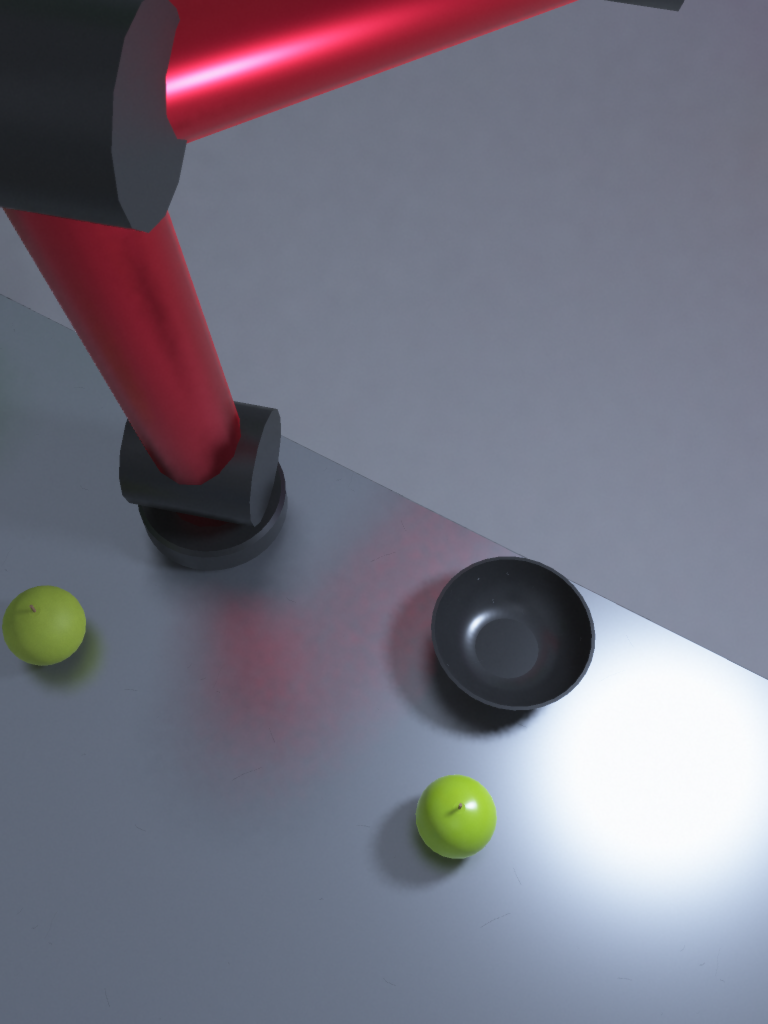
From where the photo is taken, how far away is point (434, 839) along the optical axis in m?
0.784

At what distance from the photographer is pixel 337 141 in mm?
2220

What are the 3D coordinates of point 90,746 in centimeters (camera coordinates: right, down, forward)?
(-24.4, 19.5, 85.5)

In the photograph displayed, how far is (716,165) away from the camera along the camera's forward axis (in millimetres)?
2215

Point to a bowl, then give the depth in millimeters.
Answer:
[513,633], 908 millimeters

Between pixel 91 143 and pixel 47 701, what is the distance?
569 millimetres

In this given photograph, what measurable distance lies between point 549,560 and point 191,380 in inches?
45.66

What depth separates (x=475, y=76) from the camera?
7.641ft

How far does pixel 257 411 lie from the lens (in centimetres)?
85.6

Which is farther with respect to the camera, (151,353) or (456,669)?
(456,669)

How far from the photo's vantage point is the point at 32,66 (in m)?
0.419

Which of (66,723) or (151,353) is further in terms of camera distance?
(66,723)

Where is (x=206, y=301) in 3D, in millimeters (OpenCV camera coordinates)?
(-345, -409, 2003)

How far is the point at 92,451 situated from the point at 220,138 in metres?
1.436

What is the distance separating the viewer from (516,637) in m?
0.906

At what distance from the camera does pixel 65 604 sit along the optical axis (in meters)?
0.856

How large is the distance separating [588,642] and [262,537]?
0.298 meters

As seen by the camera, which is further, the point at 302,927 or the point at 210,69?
the point at 302,927
